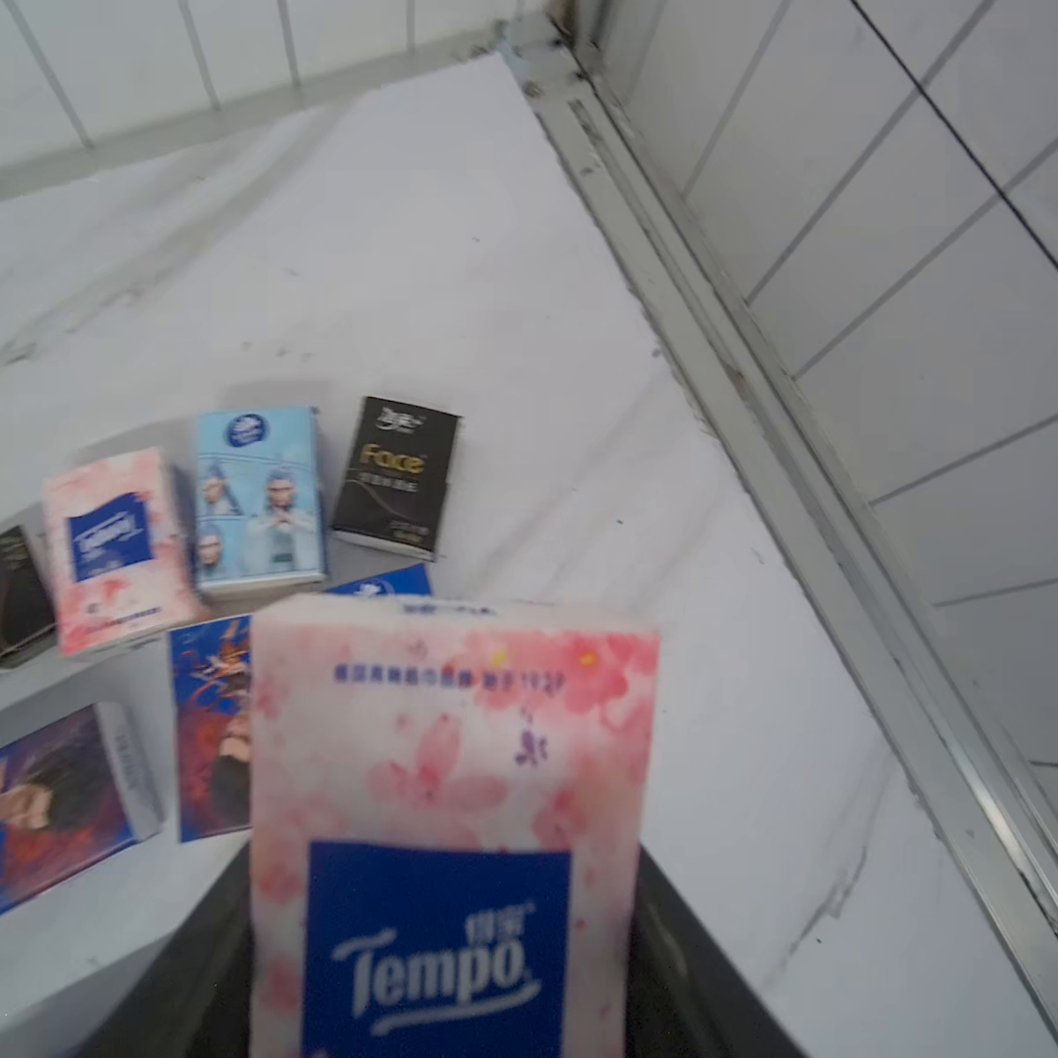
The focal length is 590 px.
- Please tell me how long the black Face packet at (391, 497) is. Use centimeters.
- About 6.5 centimetres
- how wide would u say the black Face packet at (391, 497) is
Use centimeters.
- About 4.5 centimetres
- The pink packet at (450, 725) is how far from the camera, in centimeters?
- About 6.8 centimetres
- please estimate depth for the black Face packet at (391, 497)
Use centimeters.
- About 26.1 centimetres
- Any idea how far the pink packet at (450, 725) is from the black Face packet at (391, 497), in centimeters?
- About 19.8 centimetres
